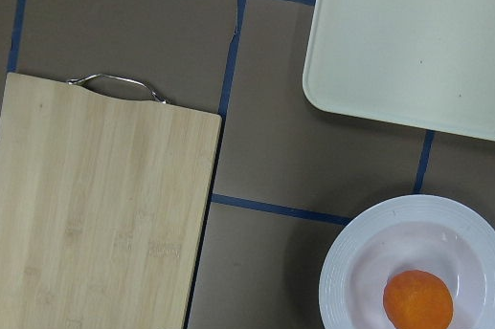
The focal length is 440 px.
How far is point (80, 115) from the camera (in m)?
0.504
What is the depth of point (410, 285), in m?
0.474
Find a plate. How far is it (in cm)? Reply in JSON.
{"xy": [435, 234], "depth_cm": 51.1}
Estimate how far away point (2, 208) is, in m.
0.509
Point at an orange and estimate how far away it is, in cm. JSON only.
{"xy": [417, 300], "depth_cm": 46.1}
